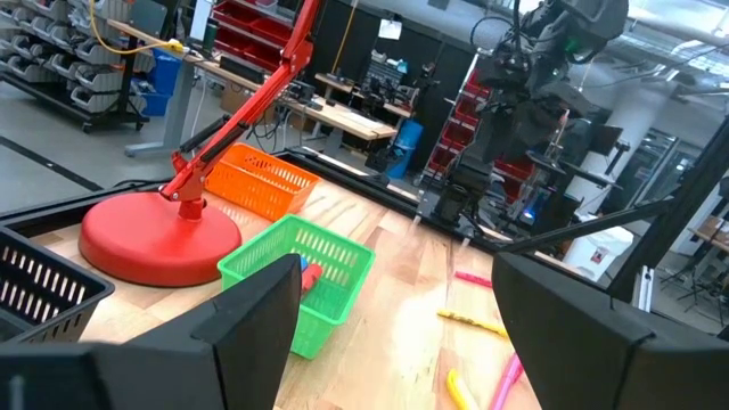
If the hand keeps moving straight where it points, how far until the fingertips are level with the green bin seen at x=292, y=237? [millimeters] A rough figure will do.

302

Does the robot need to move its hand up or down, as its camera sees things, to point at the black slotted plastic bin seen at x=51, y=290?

down

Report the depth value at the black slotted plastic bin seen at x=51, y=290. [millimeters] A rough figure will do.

249

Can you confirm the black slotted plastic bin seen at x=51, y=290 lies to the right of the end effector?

no

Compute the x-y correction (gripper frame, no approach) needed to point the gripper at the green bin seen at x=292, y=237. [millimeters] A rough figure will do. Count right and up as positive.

[-100, -126]

